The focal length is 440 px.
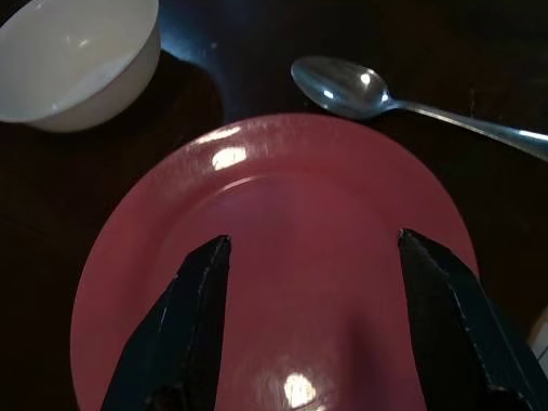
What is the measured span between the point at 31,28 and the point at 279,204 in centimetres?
25.8

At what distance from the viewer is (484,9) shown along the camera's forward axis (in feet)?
0.981

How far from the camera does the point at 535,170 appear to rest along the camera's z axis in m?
0.240

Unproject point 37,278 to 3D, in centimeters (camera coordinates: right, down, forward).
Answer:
(-15.2, 4.7, 28.2)

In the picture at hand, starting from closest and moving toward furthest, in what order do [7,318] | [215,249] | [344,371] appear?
[215,249], [344,371], [7,318]

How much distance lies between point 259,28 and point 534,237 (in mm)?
244

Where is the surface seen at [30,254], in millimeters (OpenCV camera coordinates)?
(-162, 33, 292)

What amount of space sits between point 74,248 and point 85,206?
3.0 centimetres

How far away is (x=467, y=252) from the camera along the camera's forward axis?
0.210 m

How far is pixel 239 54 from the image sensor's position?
1.089 feet

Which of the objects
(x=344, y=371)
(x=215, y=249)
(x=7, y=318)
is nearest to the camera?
(x=215, y=249)

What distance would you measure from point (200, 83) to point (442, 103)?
0.565 feet

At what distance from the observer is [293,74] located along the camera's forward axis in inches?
11.53

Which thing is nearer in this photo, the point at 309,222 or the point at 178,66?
the point at 309,222

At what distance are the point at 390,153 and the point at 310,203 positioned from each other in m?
0.054

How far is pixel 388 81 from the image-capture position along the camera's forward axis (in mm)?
284

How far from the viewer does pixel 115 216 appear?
265mm

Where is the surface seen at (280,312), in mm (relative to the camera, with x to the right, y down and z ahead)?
(3, 54, 221)

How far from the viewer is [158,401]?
0.064 meters

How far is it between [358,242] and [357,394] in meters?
0.075

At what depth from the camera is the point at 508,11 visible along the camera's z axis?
0.962 ft

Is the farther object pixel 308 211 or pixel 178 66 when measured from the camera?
pixel 178 66
